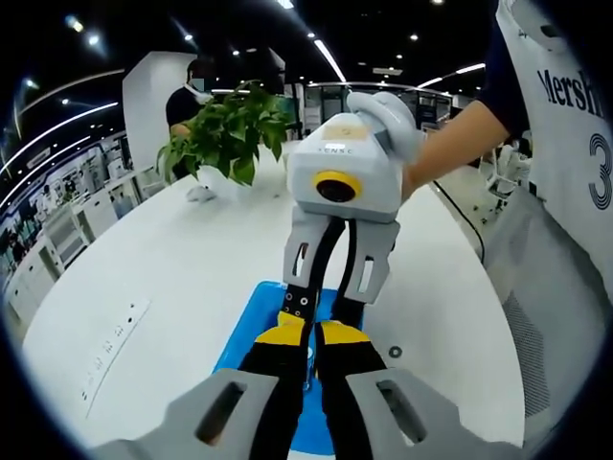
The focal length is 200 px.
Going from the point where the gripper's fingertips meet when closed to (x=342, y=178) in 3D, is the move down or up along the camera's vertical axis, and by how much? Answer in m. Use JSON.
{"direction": "up", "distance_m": 0.086}

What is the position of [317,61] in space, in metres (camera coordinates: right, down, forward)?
(0.186, -4.482, 3.957)

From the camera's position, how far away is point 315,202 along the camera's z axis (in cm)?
14.1

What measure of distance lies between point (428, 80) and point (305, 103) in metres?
3.966

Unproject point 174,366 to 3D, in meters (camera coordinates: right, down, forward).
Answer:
(-0.171, 0.171, 0.168)

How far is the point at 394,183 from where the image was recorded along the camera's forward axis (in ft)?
0.359

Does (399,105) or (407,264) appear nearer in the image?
(399,105)

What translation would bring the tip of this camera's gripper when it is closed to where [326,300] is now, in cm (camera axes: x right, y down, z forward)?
(1.4, 2.0, 10.4)

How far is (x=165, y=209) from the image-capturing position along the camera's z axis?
1.955 feet

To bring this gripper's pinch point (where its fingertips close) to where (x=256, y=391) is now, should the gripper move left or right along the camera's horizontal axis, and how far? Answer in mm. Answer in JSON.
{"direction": "left", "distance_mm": 20}

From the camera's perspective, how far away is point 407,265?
0.304m

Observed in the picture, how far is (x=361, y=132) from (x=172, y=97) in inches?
58.59

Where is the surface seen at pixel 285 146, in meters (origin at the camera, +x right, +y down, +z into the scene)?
(-0.172, -0.598, 1.327)

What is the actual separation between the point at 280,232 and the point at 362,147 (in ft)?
1.097

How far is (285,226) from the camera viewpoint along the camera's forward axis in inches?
17.08

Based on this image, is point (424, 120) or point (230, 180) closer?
point (230, 180)

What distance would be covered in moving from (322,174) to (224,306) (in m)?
0.246

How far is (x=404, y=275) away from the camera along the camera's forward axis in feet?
0.943

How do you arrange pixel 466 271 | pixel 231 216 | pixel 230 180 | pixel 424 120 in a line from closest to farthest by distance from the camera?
pixel 466 271
pixel 231 216
pixel 230 180
pixel 424 120

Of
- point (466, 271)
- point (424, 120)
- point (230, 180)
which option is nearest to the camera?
point (466, 271)

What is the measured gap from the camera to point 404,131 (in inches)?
3.98

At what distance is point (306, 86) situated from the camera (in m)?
5.062

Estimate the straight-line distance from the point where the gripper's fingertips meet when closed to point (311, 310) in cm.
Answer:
2.5

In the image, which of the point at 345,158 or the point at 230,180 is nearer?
the point at 345,158

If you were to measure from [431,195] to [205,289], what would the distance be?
0.623 metres

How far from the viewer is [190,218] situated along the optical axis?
1.664 ft

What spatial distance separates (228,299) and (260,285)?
0.088m
